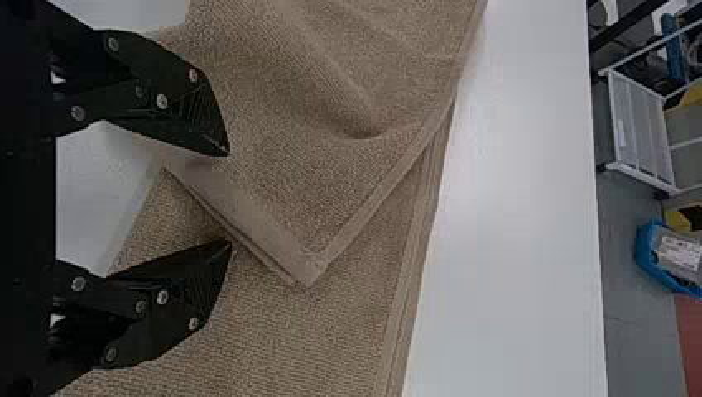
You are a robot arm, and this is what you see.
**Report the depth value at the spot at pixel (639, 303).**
Somewhere near 150.4 centimeters.

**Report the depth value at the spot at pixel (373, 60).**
Somewhere near 26.2 centimeters.

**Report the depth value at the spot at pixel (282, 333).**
Somewhere near 19.6 centimeters.

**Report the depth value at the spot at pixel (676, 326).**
Somewhere near 154.5 centimeters.

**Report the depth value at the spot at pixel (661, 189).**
Somewhere near 173.8 centimeters.

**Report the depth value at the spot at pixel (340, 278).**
Somewhere near 21.5 centimeters.

